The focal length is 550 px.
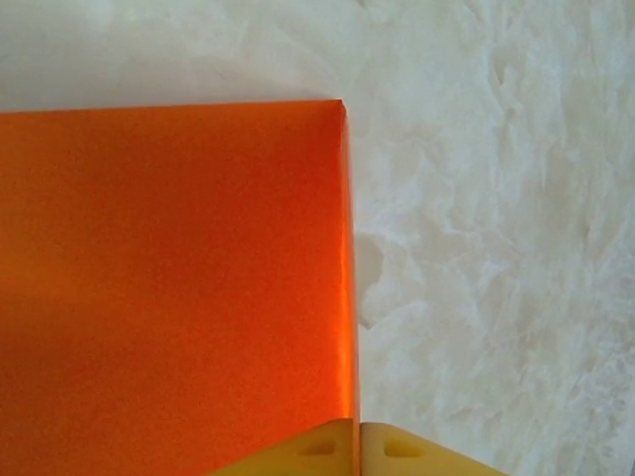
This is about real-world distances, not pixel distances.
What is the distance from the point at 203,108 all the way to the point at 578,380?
1.107 ft

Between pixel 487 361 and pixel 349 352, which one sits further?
pixel 487 361

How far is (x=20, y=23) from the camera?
9.2cm

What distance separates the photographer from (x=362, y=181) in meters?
0.16

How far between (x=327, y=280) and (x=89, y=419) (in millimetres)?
60

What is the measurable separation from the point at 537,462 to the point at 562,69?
23.1cm

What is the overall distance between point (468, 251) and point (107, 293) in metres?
0.15

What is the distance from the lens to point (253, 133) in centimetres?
12.2

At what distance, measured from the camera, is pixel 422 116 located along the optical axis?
0.579 ft

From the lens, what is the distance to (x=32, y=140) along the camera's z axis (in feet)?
0.31

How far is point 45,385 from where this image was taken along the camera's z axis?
0.333ft

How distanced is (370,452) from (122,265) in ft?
0.20

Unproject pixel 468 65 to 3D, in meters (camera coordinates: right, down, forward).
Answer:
(0.053, -0.061, 0.191)

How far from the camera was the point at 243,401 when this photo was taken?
130 mm

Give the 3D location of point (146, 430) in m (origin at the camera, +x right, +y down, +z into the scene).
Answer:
(-0.035, 0.040, 0.116)

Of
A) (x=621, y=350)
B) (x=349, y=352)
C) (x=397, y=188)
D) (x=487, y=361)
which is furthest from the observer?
(x=621, y=350)

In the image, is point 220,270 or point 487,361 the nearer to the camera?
point 220,270

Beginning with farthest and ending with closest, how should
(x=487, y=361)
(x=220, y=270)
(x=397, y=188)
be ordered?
1. (x=487, y=361)
2. (x=397, y=188)
3. (x=220, y=270)

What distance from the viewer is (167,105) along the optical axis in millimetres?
113

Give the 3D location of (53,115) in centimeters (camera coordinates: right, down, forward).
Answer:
(-4.5, -2.1, 9.7)

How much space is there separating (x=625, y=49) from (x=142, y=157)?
0.32 metres

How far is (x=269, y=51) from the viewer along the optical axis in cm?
12.9

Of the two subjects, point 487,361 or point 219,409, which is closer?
point 219,409
